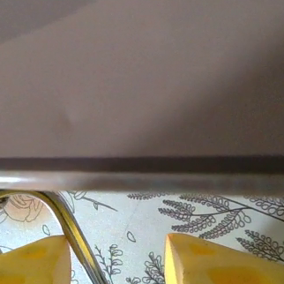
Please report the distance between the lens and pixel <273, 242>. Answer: Around 109 millimetres
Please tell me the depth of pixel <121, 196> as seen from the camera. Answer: Around 128 millimetres
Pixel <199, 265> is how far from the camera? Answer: Around 74 millimetres
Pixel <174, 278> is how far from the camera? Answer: Around 84 millimetres
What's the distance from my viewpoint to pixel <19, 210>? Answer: Around 146 millimetres
